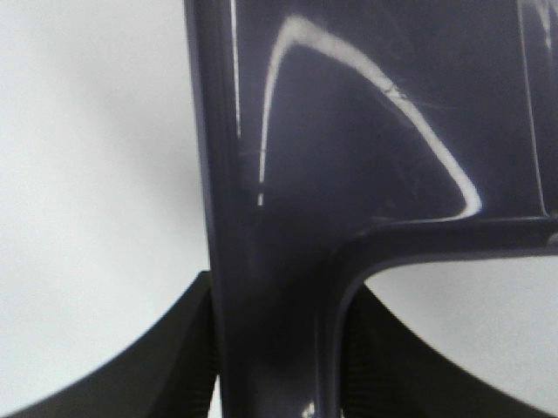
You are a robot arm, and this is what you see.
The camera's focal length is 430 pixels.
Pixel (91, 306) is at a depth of 20.5 cm.
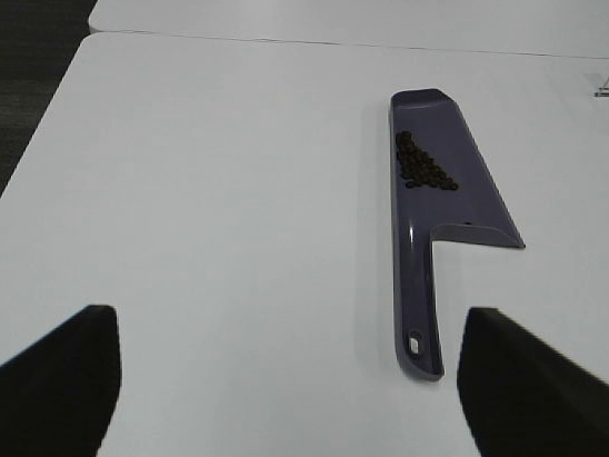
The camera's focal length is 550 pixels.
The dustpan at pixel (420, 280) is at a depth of 43.3 cm.
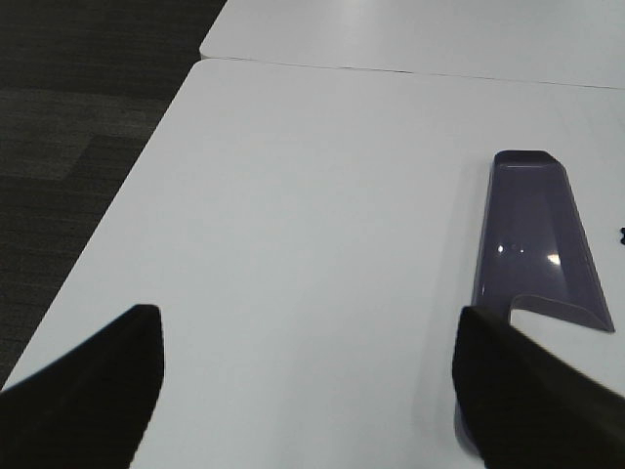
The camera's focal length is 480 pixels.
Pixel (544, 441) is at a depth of 8.2 cm.
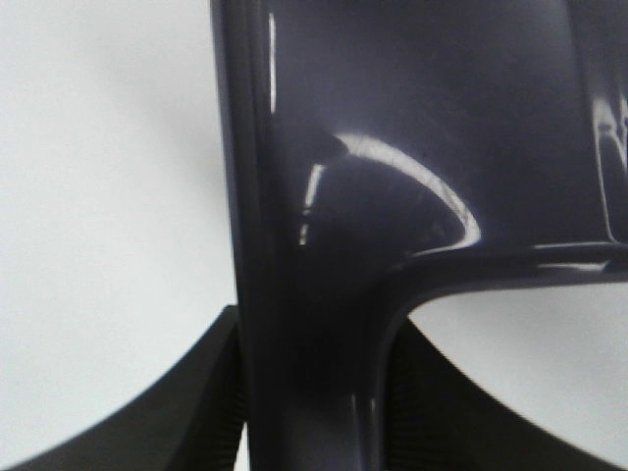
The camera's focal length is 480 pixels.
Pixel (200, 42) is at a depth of 16.6 cm.
